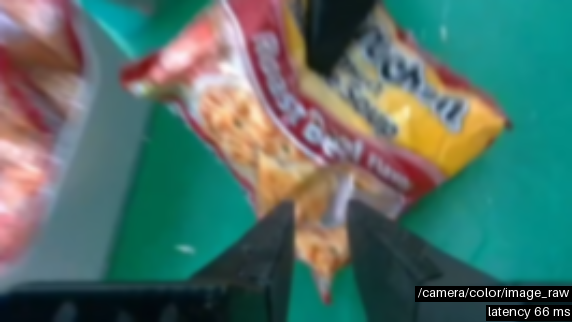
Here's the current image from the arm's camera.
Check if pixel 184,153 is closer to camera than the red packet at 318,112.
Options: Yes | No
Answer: No
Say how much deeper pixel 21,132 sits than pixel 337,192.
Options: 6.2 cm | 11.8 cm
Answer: 6.2 cm
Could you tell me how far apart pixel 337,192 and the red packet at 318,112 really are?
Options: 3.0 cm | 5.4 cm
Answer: 3.0 cm
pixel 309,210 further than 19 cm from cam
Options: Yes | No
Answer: No
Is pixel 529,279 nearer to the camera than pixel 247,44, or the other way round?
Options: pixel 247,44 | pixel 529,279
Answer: pixel 247,44
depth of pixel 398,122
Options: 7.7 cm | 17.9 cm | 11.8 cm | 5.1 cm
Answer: 11.8 cm
